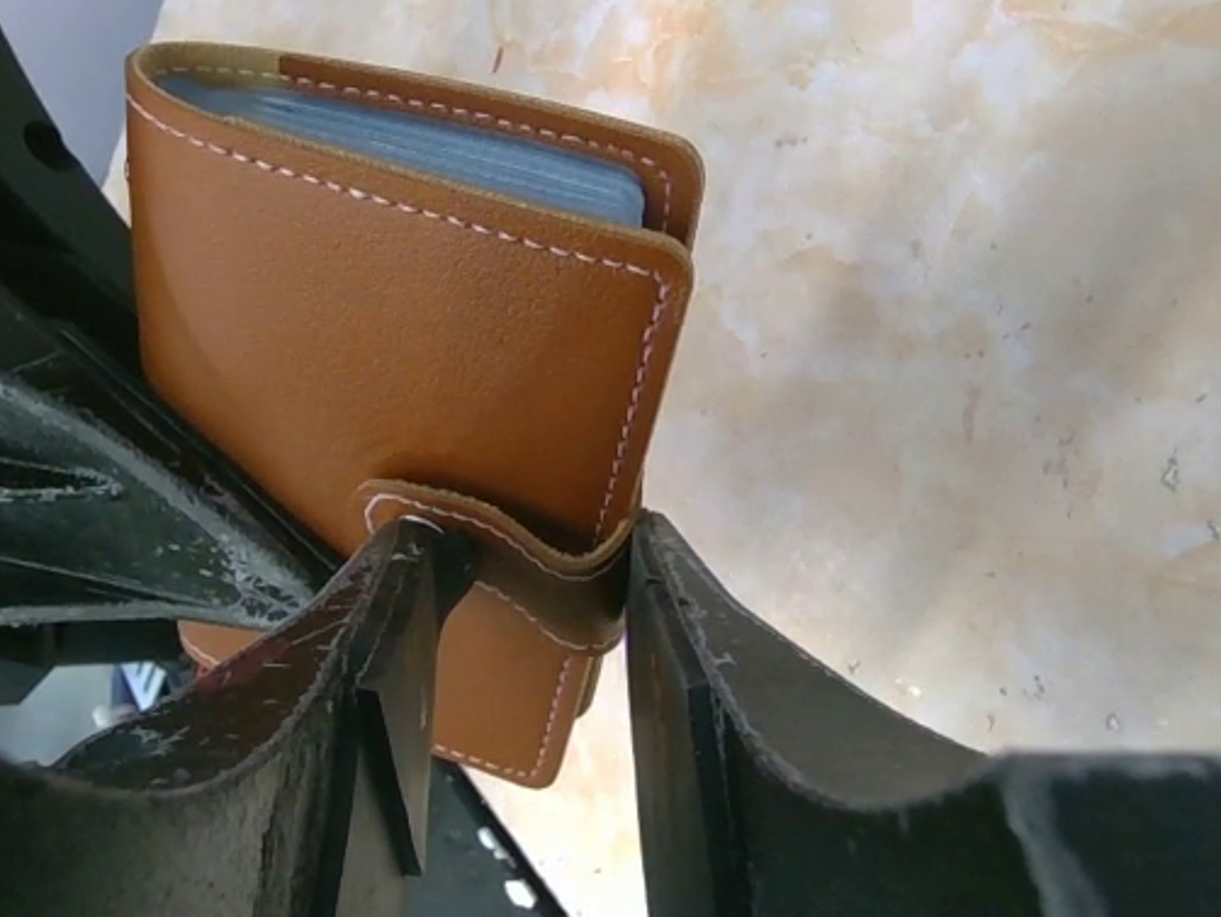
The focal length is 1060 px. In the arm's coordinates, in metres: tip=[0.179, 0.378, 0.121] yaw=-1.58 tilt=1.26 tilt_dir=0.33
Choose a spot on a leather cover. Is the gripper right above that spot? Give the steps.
Leather cover: at (407, 329)
Going straight down, the gripper lands at: (898, 573)
Offset right in the image: about 0.008 m (measured parallel to the ground, though from here the point appears left of the landing spot)
Offset up in the image: about 0.023 m
Image right, in the arm's axes = (cos(yaw), sin(yaw)) = (cos(-1.58), sin(-1.58)) = (-0.009, -1.000)
Image up, in the arm's axes = (-sin(yaw), cos(yaw)) = (1.000, -0.009)
Move = offset right * image right + offset up * image up = 0.008 * (-0.009, -1.000) + 0.023 * (1.000, -0.009) = (0.023, -0.008) m
Target = tip + move = (0.179, 0.378) + (0.023, -0.008) = (0.202, 0.370) m
Distance to move = sqrt(0.023^2 + (-0.008)^2) = 0.024 m
Lined up (within 0.02 m)? 0.024 >= 0.02, so no
